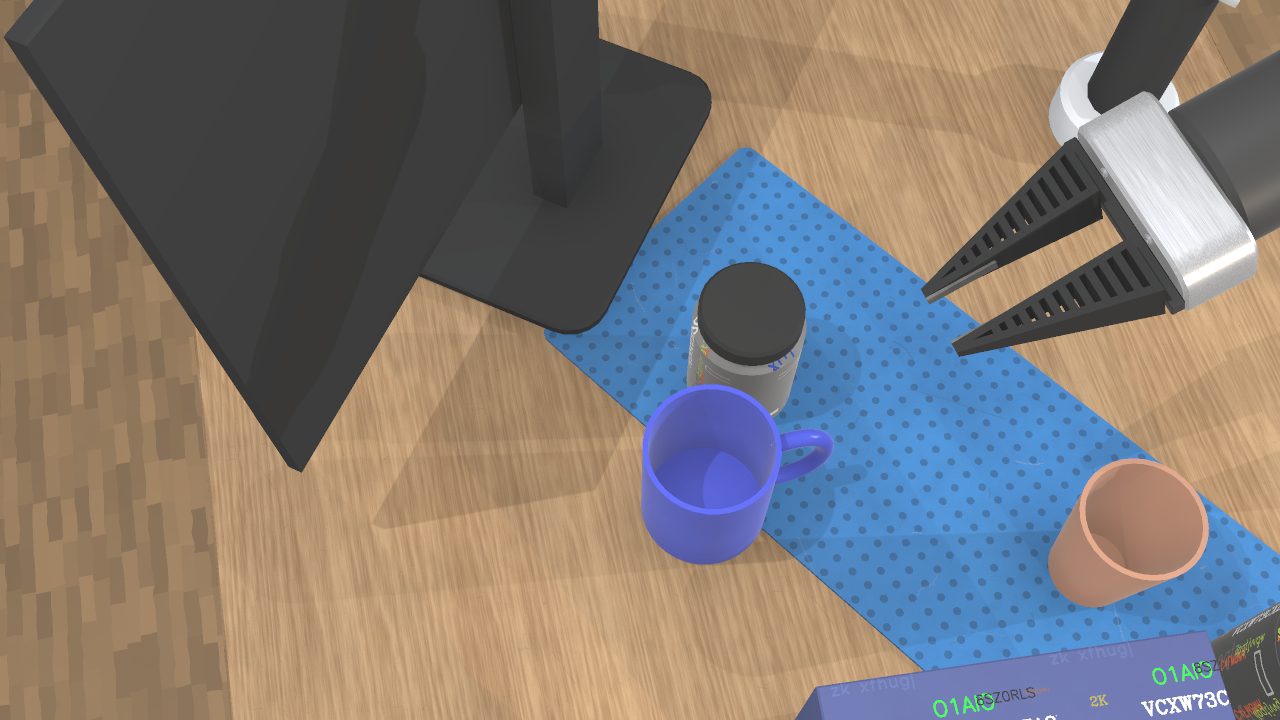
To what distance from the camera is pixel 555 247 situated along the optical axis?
2.839 feet

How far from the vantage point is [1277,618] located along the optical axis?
65.0 centimetres

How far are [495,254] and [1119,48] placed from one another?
41.8 centimetres

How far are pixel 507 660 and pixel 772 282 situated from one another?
26.5 centimetres

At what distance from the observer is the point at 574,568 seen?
78.7cm

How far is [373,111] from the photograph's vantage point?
1.988 ft

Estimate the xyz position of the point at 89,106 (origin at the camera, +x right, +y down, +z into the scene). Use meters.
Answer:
(-0.172, -0.079, 0.413)

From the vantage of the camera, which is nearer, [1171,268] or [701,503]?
[1171,268]

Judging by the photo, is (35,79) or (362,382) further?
(362,382)

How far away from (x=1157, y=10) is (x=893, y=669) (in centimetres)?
42.1

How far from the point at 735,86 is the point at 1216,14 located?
110.7 cm

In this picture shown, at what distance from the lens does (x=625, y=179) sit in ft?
2.91

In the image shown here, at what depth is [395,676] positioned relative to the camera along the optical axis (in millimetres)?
759

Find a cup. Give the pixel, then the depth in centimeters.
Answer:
[1129,531], 77.0 centimeters

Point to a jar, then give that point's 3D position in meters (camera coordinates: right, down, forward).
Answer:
(748, 333), at (0.060, -0.015, 0.733)

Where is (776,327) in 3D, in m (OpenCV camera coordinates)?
(0.076, -0.018, 0.735)

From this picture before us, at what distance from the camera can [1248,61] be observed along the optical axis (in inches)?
67.85

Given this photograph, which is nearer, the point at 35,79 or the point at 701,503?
the point at 35,79

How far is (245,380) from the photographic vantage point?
0.59m
